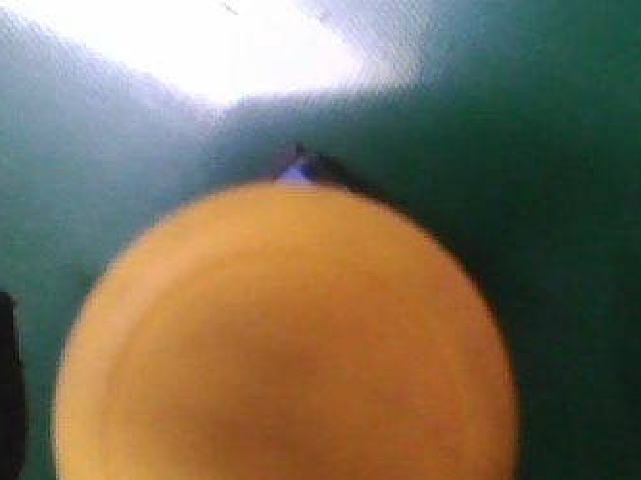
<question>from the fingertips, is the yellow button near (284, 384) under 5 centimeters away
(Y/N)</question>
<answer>Y</answer>
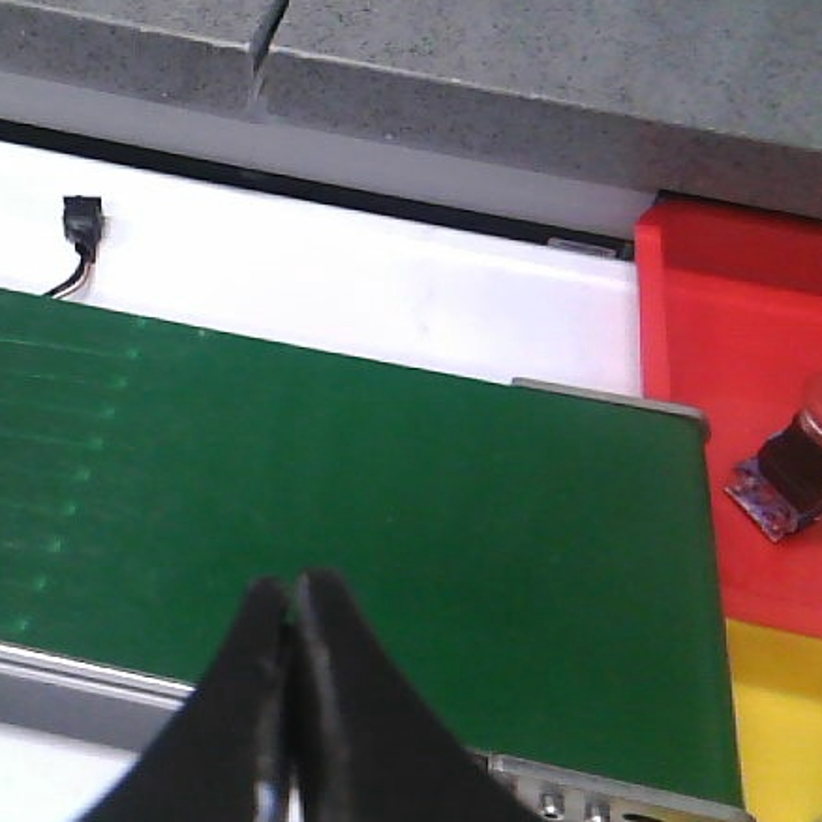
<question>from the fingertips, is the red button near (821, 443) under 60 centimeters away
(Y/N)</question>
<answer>Y</answer>
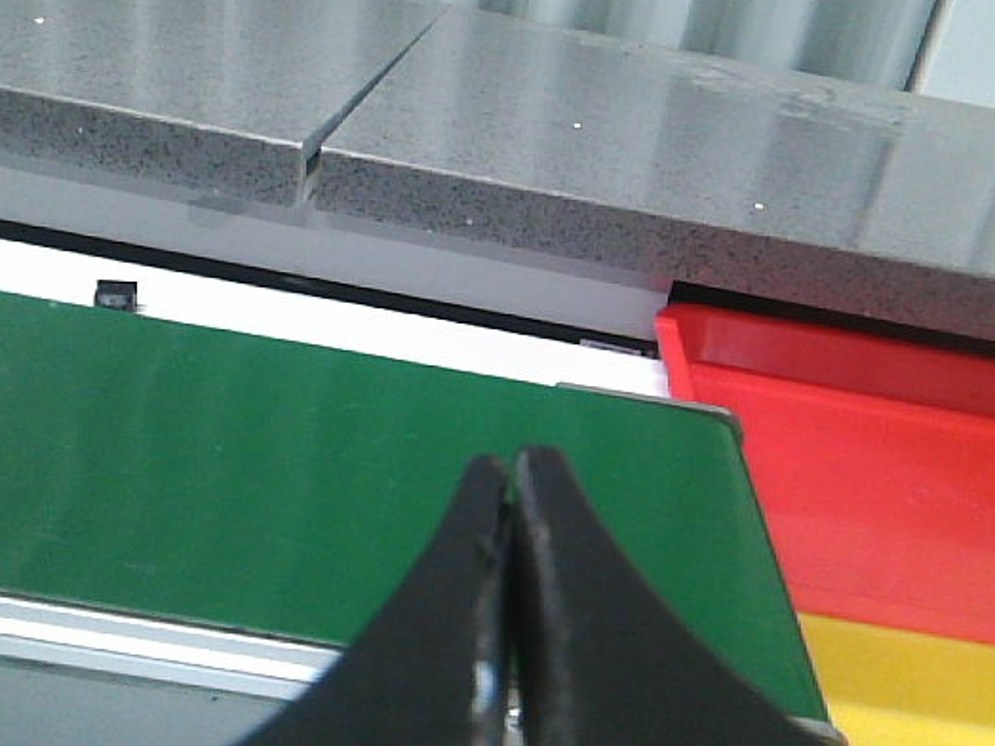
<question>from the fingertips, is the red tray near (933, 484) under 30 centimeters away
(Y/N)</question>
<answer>N</answer>
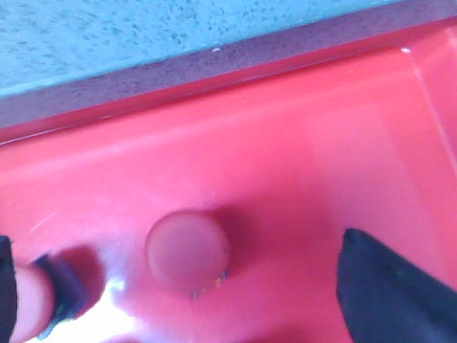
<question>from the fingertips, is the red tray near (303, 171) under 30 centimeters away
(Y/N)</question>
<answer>Y</answer>
